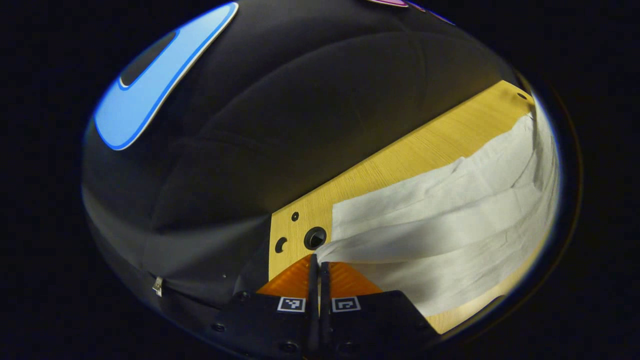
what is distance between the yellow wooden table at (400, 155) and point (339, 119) Around 17.1 centimetres.
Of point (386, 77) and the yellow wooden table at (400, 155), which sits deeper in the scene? The yellow wooden table at (400, 155).
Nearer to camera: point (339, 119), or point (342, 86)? Point (342, 86).
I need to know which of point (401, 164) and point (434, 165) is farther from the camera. Point (401, 164).
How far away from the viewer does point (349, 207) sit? Around 30.0 centimetres.
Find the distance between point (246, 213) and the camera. Around 38.2 centimetres.
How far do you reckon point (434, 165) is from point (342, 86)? Around 22.2 centimetres.
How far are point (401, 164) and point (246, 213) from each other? Around 39.2 centimetres.
